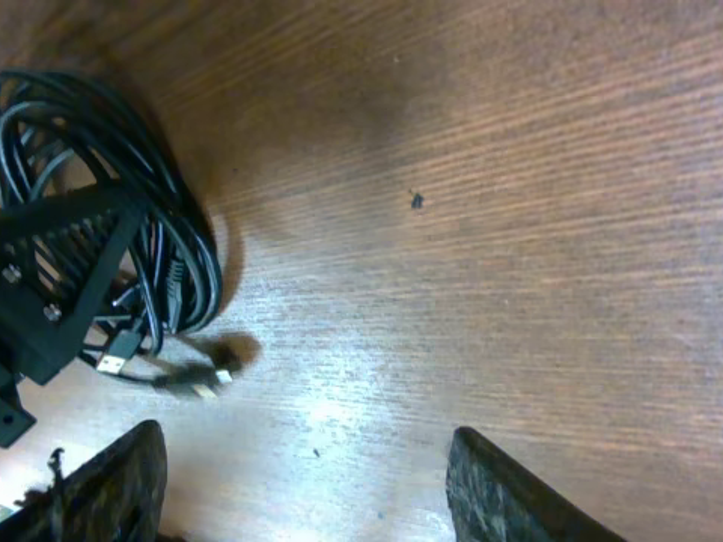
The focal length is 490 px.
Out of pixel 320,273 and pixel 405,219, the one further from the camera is pixel 320,273.
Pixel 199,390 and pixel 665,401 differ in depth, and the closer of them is pixel 665,401.
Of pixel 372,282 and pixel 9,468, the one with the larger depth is pixel 9,468.
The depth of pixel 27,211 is 17.4 centimeters.
